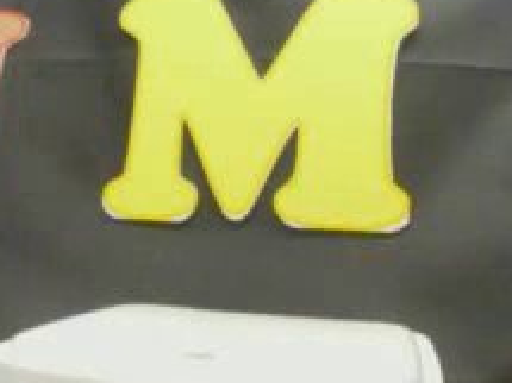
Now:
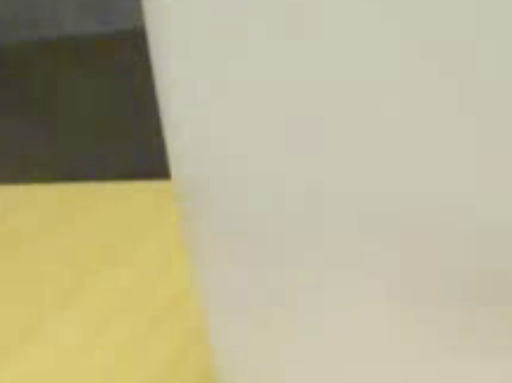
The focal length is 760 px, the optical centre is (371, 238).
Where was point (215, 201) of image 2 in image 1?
out of view
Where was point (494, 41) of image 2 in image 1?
out of view
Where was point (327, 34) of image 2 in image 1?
out of view
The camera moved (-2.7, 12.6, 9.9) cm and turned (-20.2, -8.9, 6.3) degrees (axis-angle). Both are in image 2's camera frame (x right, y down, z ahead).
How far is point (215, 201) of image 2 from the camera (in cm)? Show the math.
In image 1: out of view, so can't triangulate
Depth ≈ 27.5 cm
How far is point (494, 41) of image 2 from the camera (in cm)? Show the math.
In image 1: out of view, so can't triangulate
Depth ≈ 23.2 cm
